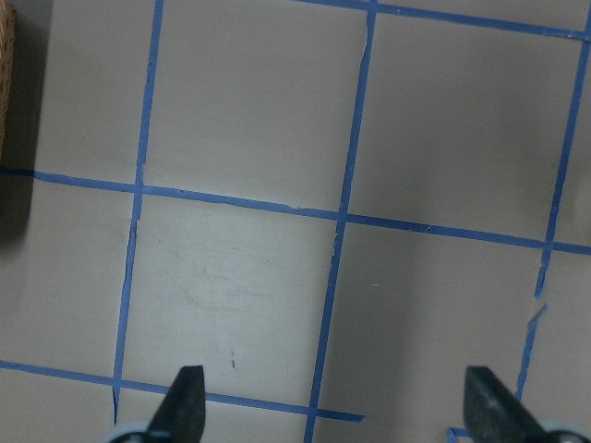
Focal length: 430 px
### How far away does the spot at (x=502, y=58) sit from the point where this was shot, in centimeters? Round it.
48

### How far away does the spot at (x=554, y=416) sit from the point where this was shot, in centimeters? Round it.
51

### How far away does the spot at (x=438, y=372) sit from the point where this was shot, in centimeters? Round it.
51

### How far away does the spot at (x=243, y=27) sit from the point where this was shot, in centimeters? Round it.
48

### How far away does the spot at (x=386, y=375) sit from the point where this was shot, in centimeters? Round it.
51

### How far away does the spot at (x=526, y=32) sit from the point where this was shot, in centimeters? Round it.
47

